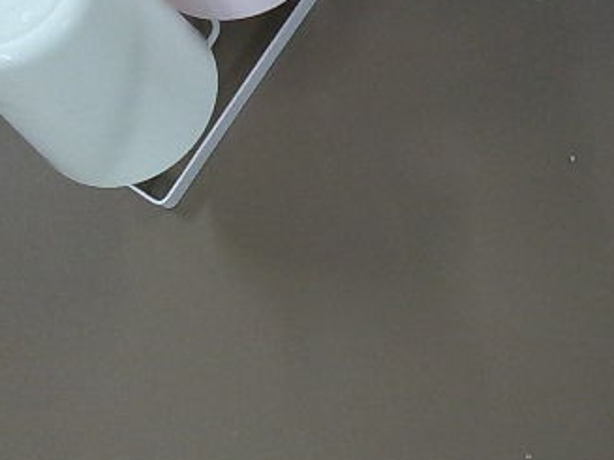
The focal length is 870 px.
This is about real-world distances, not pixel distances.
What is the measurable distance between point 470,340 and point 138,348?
15.2 cm

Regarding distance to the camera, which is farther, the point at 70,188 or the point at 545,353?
the point at 70,188

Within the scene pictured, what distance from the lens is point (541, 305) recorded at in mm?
383

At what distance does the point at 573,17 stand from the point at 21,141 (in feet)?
0.88

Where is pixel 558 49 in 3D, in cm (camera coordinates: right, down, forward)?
(11.5, -8.3, 39.5)

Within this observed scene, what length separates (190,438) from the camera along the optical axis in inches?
15.77

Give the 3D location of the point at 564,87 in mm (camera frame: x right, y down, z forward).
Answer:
(117, -65, 392)

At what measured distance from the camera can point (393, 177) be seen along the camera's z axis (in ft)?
1.31

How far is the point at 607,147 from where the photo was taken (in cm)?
38.6

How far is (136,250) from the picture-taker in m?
0.41

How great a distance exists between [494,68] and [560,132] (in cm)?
4.2

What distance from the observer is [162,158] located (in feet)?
1.05

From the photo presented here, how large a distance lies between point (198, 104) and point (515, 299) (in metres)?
0.17

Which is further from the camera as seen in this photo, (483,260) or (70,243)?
(70,243)

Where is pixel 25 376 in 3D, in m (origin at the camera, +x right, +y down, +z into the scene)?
(-0.131, 0.068, 0.416)

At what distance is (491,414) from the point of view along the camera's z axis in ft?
1.25

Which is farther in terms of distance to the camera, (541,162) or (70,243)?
(70,243)

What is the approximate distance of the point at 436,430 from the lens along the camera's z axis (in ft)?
1.26

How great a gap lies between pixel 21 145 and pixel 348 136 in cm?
15.9

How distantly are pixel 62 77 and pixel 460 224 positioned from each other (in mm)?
194

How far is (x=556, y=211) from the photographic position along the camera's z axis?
0.39 meters
